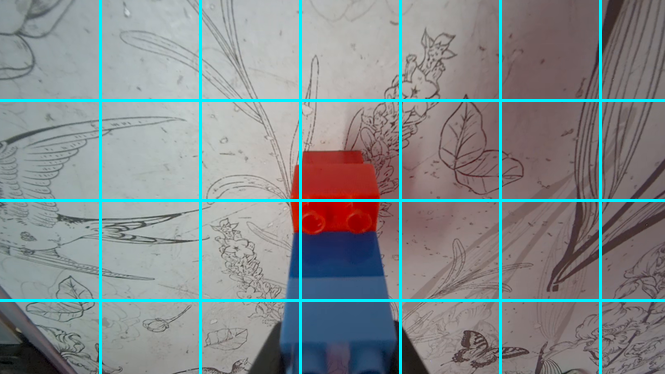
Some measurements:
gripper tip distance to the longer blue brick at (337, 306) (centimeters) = 1.8
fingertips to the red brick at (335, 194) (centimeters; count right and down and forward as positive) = (-0.1, -3.9, 2.5)
